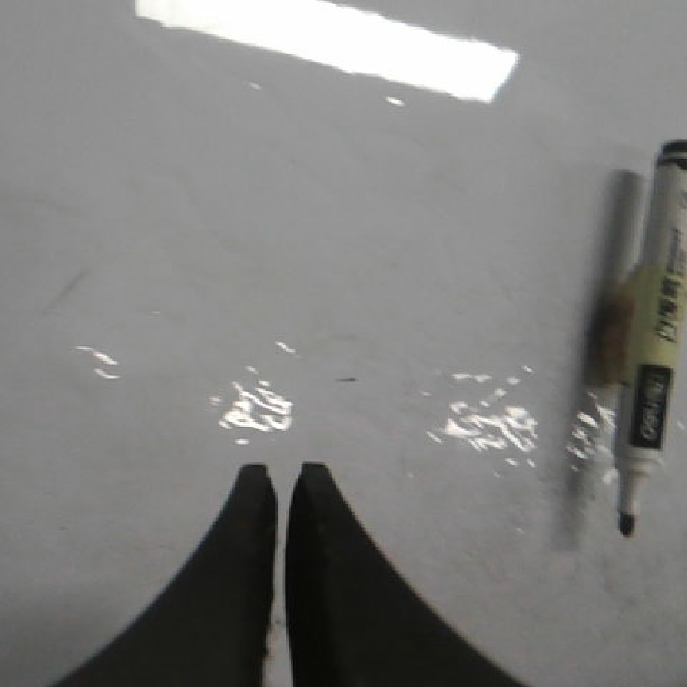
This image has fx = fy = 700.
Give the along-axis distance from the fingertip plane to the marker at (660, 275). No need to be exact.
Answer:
The marker at (660, 275) is 0.13 meters ahead.
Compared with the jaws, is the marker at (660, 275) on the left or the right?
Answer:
Should be right.
